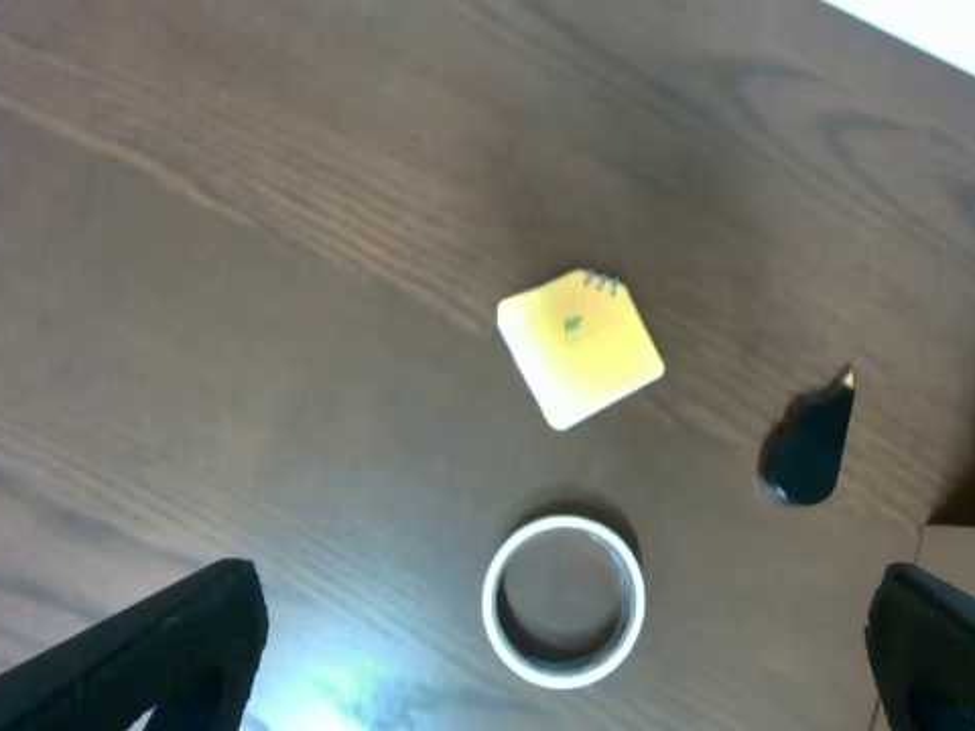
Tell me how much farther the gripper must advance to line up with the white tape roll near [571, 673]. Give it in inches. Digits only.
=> 7.0
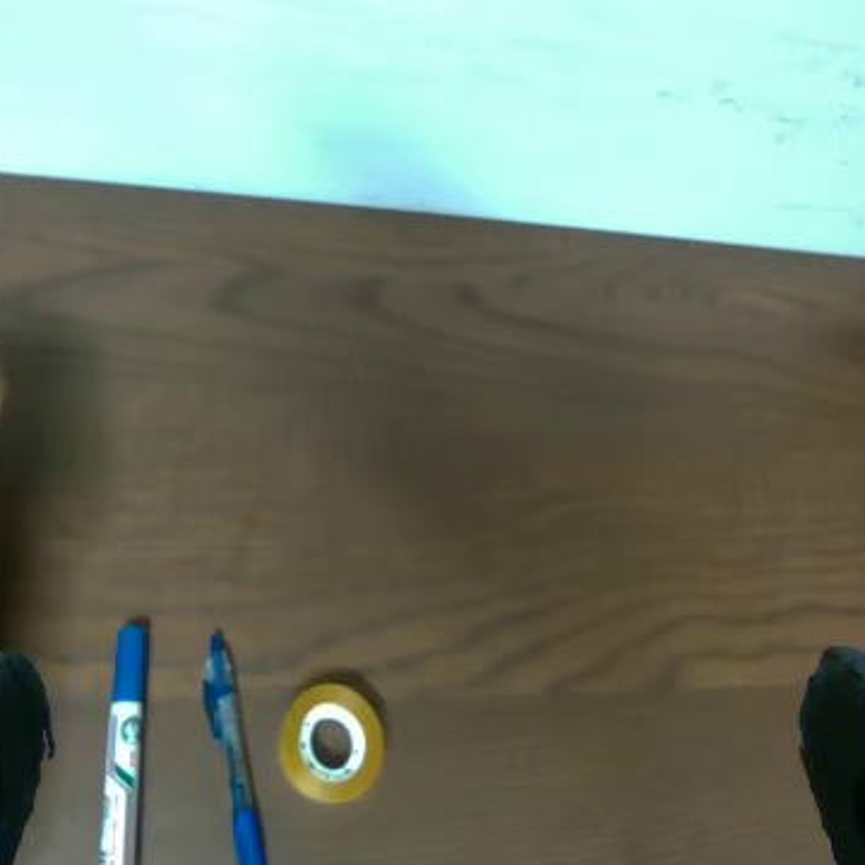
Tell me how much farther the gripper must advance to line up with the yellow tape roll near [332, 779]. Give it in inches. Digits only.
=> 8.3
